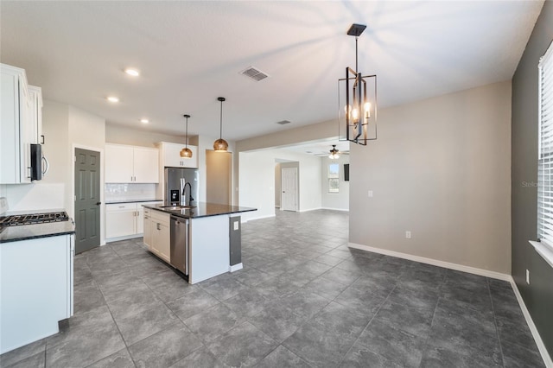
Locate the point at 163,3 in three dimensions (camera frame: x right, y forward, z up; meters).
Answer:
(-0.88, 1.75, 1.41)

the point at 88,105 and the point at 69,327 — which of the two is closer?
the point at 69,327

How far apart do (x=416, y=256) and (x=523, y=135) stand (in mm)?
2253

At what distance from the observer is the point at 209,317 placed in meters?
2.24

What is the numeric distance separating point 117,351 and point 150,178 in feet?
15.3

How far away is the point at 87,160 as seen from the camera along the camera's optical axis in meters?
4.41

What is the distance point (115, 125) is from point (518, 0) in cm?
690

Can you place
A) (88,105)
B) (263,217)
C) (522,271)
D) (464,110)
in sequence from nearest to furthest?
(522,271) → (464,110) → (88,105) → (263,217)

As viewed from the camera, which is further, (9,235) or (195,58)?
(195,58)

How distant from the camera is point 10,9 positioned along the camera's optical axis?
1.79m

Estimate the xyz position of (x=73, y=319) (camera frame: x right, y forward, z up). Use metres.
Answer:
(-2.00, 2.21, -1.34)

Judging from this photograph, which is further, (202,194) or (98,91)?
(202,194)

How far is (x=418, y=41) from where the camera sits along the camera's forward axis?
7.29 ft

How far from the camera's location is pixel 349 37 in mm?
2148

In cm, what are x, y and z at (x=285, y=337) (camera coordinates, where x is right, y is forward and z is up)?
(8, 195, -133)

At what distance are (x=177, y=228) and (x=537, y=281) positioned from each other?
393 centimetres

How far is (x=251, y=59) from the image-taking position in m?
2.54

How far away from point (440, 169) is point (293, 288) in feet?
9.78

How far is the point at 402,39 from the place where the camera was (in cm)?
218

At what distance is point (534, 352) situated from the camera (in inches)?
69.9

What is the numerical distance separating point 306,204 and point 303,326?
8.40m

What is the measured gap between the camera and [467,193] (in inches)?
133

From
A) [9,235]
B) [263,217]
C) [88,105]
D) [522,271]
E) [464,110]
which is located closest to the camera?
[9,235]
